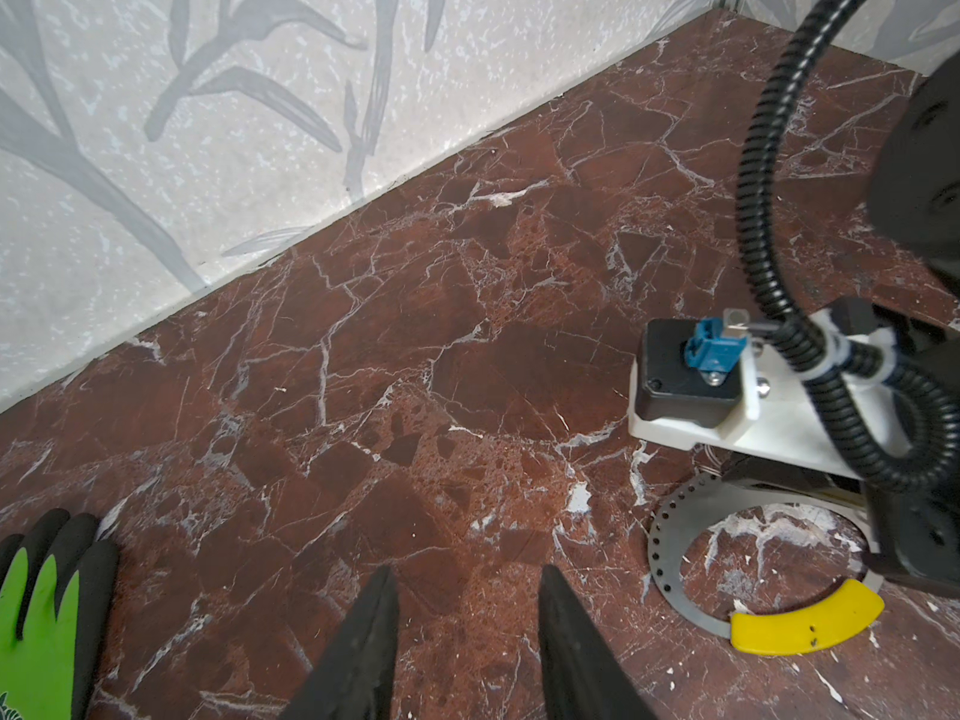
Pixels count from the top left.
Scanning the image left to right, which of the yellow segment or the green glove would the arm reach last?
the yellow segment
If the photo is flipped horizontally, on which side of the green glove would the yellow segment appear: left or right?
left
